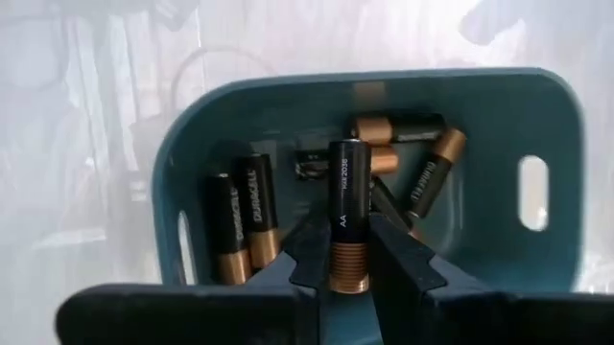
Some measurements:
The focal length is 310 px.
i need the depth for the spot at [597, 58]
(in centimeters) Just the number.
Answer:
21
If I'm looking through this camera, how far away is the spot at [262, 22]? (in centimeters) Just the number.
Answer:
14
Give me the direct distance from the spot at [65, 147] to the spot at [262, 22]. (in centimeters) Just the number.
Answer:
10
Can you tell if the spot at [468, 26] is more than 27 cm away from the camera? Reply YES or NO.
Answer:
NO.
